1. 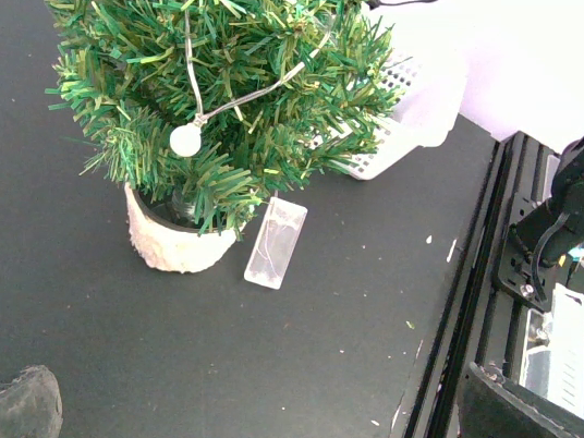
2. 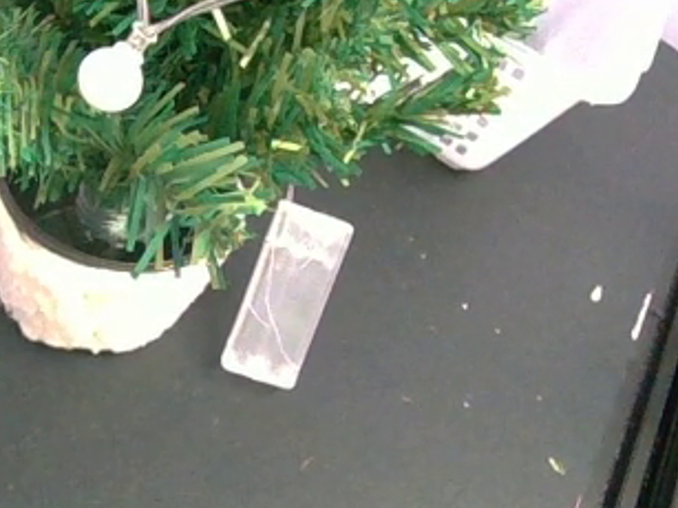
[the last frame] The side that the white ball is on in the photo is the left.
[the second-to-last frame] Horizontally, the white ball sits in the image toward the left.
